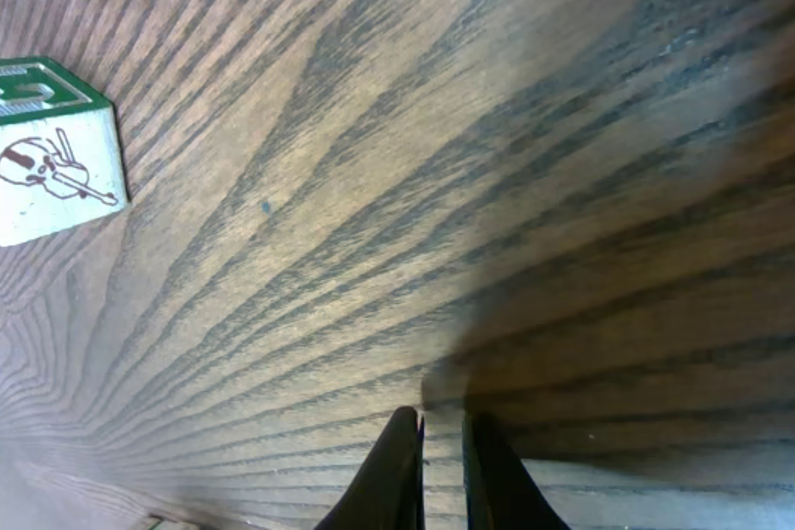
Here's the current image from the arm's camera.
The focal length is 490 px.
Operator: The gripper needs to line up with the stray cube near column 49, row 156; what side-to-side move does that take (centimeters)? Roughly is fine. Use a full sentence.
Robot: The left/right displacement of the stray cube near column 49, row 156 relative to the tool tip is 9 centimeters to the left.
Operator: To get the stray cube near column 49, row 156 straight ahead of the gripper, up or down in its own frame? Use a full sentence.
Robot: In the end effector's frame, pointing straight at the stray cube near column 49, row 156 requires the gripper to move up.
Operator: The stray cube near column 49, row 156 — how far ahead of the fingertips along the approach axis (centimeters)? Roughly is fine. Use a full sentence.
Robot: For the fingertips to be even with the stray cube near column 49, row 156, the arm must advance 4 centimeters.
